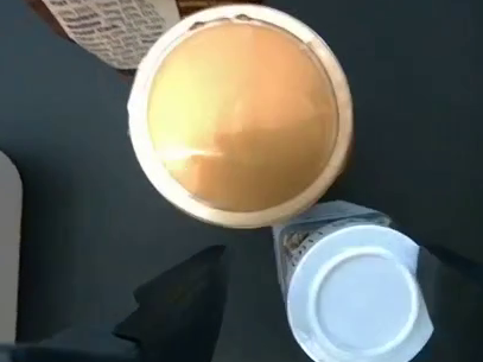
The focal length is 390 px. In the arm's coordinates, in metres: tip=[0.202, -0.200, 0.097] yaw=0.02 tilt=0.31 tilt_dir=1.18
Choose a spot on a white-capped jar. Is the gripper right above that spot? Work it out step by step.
White-capped jar: at (357, 294)
Where the gripper would land: (318, 264)
Offset right in the image: about 0.010 m
Offset up in the image: about -0.007 m
Image right, in the arm's axes = (cos(yaw), sin(yaw)) = (cos(0.02), sin(0.02)) = (1.000, 0.020)
Image up, in the arm's axes = (-sin(yaw), cos(yaw)) = (-0.020, 1.000)
Move = offset right * image right + offset up * image up = 0.010 * (1.000, 0.020) + (-0.007) * (-0.020, 1.000) = (0.010, -0.007) m
New position = tip + move = (0.202, -0.200) + (0.010, -0.007) = (0.212, -0.207) m
Distance to move = sqrt(0.010^2 + (-0.007)^2) = 0.012 m
Lined up (within 0.02 m)? 0.012 < 0.02, so yes
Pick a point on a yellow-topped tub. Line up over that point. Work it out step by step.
Yellow-topped tub: at (241, 110)
Where the gripper would land: (318, 264)
Offset right in the image: about -0.021 m
Offset up in the image: about 0.042 m
Image right, in the arm's axes = (cos(yaw), sin(yaw)) = (cos(0.02), sin(0.02)) = (1.000, 0.020)
Image up, in the arm's axes = (-sin(yaw), cos(yaw)) = (-0.020, 1.000)
Move = offset right * image right + offset up * image up = -0.021 * (1.000, 0.020) + 0.042 * (-0.020, 1.000) = (-0.022, 0.042) m
New position = tip + move = (0.202, -0.200) + (-0.022, 0.042) = (0.180, -0.158) m
Distance to move = sqrt((-0.022)^2 + 0.042^2) = 0.047 m
Lined up already (within 0.02 m)? 0.047 >= 0.02, so no
